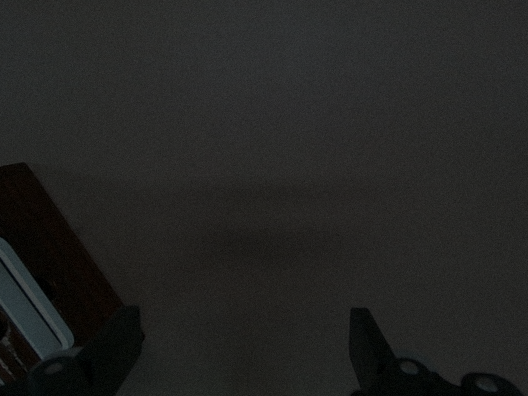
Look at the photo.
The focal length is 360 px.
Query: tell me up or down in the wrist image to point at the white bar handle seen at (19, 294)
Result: Down.
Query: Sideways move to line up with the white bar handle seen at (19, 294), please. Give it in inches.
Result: Left 11.5 inches.
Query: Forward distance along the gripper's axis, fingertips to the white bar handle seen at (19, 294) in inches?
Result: ~9.9 inches.
